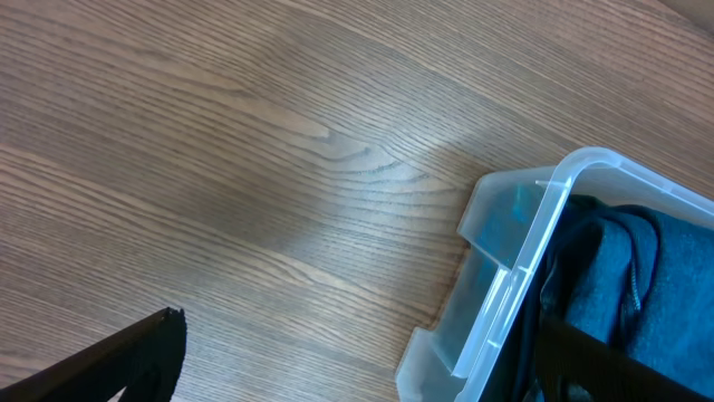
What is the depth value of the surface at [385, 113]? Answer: 33.2 cm or so.
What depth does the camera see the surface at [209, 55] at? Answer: 30.3 cm.
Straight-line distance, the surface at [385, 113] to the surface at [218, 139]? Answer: Approximately 15.0 cm.
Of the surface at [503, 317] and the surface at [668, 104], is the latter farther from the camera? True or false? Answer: True.
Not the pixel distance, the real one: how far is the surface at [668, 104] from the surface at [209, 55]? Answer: Straight line: 45.7 cm.
